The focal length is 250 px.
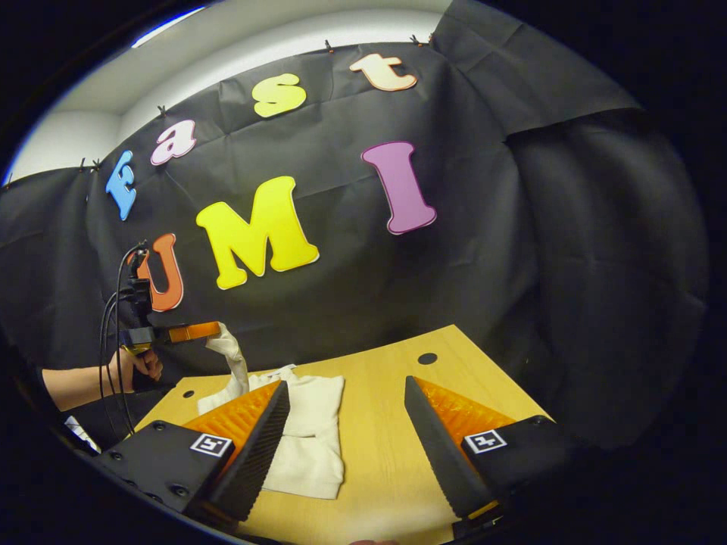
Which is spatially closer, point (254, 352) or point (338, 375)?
point (338, 375)

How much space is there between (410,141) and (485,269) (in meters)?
0.514

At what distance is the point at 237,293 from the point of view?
0.706 meters

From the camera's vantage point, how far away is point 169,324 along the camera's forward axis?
0.714 meters

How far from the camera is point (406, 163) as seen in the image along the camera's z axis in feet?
2.156

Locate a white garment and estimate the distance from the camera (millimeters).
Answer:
(312, 432), 393 millimeters

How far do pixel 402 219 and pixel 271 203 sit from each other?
0.392 metres

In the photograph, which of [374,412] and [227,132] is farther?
[227,132]

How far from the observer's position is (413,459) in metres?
0.286

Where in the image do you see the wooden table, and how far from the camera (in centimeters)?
(383,462), 29.3 centimeters

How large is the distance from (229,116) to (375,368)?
1.104 metres

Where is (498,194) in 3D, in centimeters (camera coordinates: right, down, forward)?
(44.1, -28.8, 66.4)

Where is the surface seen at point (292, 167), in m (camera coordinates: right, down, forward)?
(-0.212, -0.368, 0.662)

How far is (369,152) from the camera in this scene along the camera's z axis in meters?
0.652

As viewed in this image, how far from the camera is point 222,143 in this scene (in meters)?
0.645

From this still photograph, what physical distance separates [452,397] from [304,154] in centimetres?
77.5

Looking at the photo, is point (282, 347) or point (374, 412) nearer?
point (374, 412)

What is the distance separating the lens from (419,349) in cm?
65.6

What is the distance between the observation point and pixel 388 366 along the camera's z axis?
61.2cm
